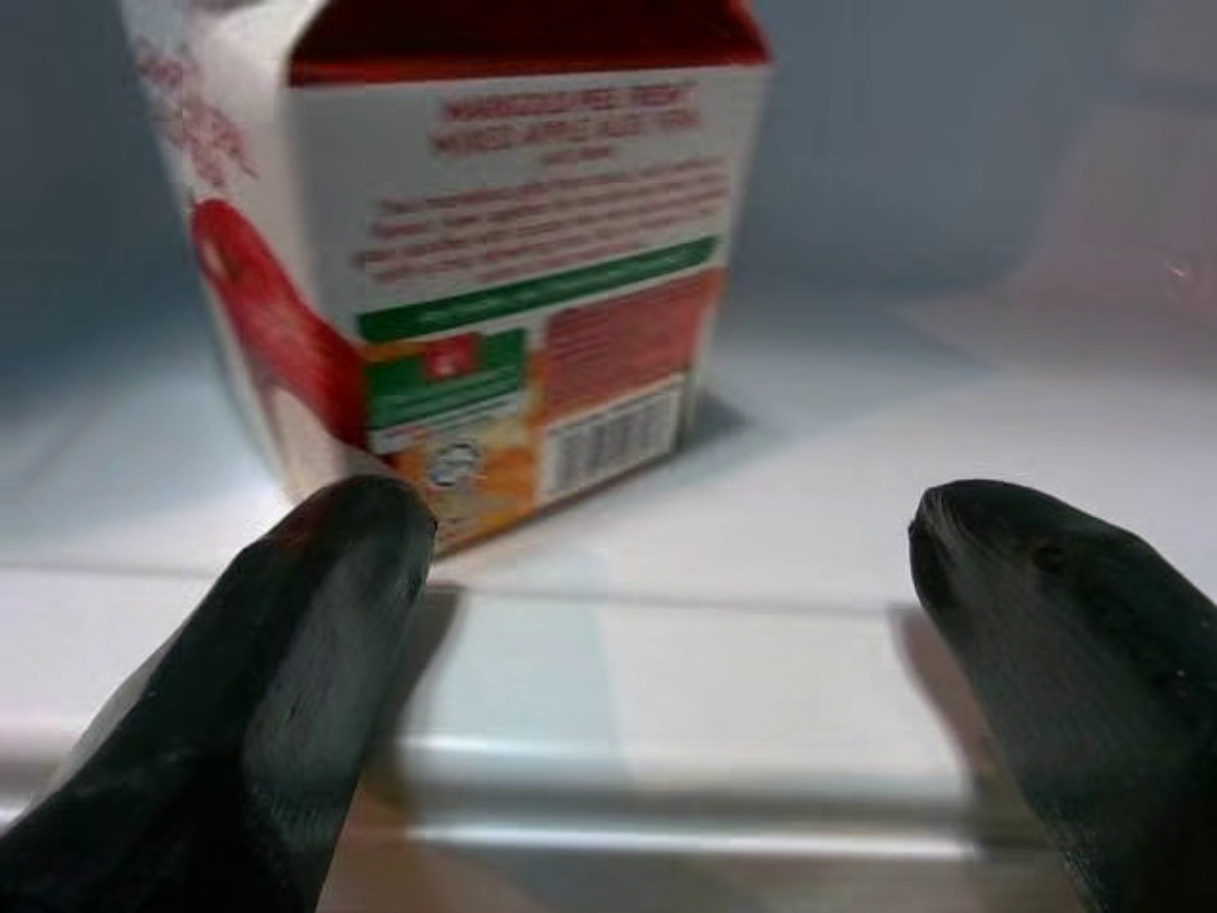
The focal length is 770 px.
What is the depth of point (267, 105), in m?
0.08
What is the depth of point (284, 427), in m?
0.12
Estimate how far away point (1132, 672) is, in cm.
6.4
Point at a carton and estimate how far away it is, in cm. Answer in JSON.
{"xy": [497, 286], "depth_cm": 10.3}
